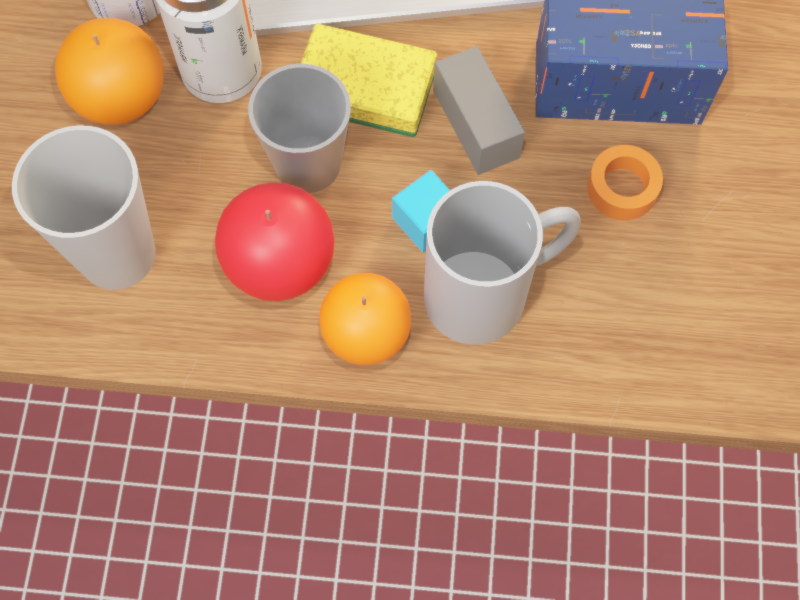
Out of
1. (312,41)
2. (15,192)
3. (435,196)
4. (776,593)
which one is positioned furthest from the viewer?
(776,593)

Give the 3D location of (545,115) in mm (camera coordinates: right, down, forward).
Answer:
(107, -135, 841)

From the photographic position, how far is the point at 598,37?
78.2 cm

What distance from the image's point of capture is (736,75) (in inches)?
33.78

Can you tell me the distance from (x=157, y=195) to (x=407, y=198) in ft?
0.601

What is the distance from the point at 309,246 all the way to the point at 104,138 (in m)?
0.144

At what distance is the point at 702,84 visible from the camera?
2.598 ft

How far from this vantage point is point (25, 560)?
155.3 cm

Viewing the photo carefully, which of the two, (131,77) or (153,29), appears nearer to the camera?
(131,77)

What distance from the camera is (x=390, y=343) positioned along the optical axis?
29.05 inches

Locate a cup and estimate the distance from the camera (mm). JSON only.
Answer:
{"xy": [83, 198], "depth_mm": 774}

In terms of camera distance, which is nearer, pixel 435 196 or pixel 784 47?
pixel 435 196

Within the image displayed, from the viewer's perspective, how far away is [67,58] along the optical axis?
78.9 cm

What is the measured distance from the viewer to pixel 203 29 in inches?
29.75

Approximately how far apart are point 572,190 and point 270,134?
218 mm

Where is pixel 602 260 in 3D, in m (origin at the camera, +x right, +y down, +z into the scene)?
(0.142, -0.028, 0.804)

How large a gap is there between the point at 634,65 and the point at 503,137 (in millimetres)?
100

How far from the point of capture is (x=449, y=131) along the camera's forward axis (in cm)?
84.1
